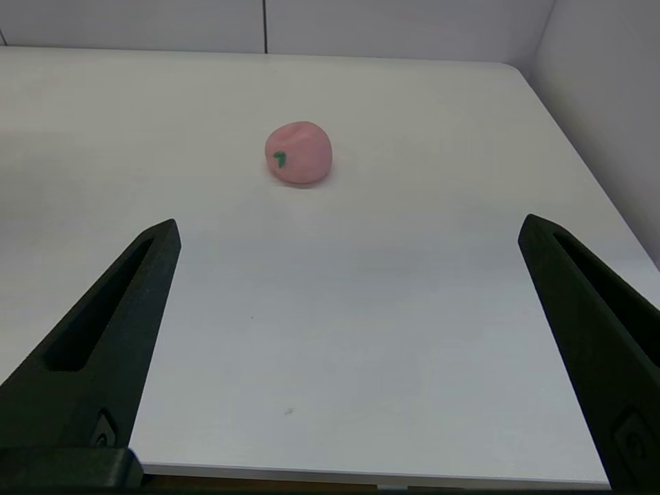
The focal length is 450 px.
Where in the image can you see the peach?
[298,152]

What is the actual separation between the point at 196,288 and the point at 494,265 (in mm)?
231

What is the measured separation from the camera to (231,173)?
0.435 m

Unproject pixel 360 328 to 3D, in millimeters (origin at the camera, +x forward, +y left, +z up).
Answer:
(305, -20, -55)

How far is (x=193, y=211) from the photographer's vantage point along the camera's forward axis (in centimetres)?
38.9

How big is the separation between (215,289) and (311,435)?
129 millimetres

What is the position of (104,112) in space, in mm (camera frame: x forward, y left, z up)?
(520, 271, 162)

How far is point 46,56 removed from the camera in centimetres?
64.4

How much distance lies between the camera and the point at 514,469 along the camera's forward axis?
24.1cm

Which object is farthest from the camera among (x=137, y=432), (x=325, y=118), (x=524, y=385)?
(x=325, y=118)

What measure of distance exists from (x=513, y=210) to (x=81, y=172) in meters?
0.414

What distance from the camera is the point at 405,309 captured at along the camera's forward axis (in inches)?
12.55

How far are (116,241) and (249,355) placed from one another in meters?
0.161

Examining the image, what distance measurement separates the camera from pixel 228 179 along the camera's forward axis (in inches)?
16.82

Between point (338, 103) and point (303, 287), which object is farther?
point (338, 103)

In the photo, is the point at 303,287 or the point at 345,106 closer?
the point at 303,287

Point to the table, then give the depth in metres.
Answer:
[73,207], 0.387 metres

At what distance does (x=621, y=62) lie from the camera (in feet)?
1.551

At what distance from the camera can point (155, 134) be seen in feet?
1.596
